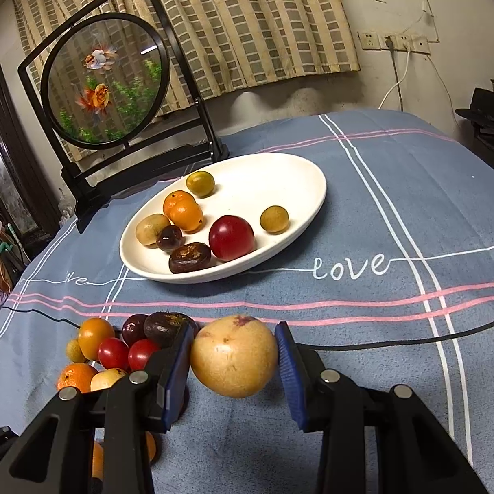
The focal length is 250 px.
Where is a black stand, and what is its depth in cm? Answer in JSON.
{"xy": [90, 197], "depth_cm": 50.8}
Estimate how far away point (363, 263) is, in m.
0.186
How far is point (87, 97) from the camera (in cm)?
34.8
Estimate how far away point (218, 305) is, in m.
0.210
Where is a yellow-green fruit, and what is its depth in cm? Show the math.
Pixel: (201, 184)
Endpoints: (191, 173), (211, 193)
Span in pixels = sqrt((211 - 191)^2 + (193 - 173)^2) = 28 px
Actual span: about 4.1 cm
Depth = focal length * actual span / span in pixels = 250 * 4.1 / 28 = 36.6 cm
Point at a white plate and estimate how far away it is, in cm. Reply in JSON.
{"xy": [253, 182], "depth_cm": 33.6}
